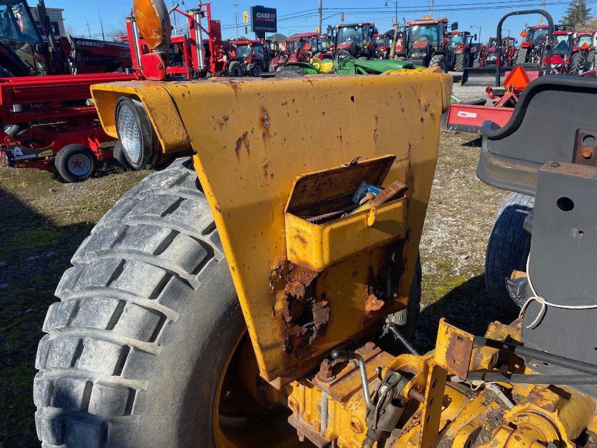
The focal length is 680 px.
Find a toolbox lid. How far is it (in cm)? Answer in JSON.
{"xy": [337, 181], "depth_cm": 152.0}
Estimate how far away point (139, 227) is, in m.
1.538
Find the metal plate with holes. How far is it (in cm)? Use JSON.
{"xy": [453, 349], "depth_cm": 134.2}
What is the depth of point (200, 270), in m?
1.494
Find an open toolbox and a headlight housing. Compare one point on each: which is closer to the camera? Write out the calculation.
Open toolbox: at (343, 213), depth: about 151.9 cm
Headlight housing: at (135, 132), depth: about 134.9 cm
Comparison: 134.9 < 151.9
Answer: headlight housing
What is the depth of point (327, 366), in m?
1.600
